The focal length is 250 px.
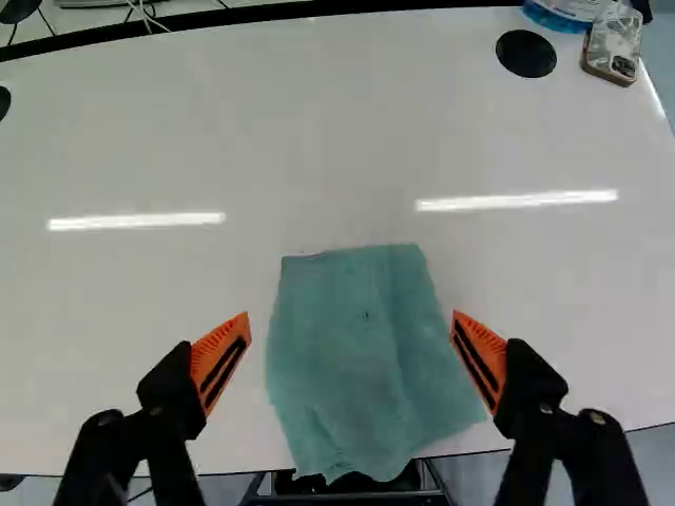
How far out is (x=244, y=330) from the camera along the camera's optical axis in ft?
0.561

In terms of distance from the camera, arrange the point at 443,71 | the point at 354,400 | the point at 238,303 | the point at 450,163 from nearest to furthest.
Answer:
1. the point at 354,400
2. the point at 238,303
3. the point at 450,163
4. the point at 443,71

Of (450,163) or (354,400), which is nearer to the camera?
(354,400)

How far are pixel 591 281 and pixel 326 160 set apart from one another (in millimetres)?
358

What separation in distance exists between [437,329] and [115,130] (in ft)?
1.641

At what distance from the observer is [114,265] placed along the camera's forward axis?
0.305 meters

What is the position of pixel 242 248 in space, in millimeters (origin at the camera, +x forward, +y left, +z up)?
(308, 129, 17)

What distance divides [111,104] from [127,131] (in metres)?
0.057

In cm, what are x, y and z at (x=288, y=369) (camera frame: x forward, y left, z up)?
(25.5, 6.0, -10.9)

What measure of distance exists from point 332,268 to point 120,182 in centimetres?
31.0

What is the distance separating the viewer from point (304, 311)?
261 mm

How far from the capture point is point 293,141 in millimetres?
337

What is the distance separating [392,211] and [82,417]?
429mm

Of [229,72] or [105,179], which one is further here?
[229,72]

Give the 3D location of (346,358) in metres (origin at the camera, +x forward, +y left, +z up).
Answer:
(0.253, 0.001, -0.098)

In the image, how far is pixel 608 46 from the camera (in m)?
0.348

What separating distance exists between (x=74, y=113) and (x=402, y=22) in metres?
0.503

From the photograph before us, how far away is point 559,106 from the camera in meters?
0.343

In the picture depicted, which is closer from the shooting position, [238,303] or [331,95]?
[238,303]

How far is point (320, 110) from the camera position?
347 mm

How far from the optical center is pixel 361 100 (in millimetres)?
349

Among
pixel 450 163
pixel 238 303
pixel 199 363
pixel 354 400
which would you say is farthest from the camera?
pixel 450 163

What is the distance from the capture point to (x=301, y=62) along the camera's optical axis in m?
0.363
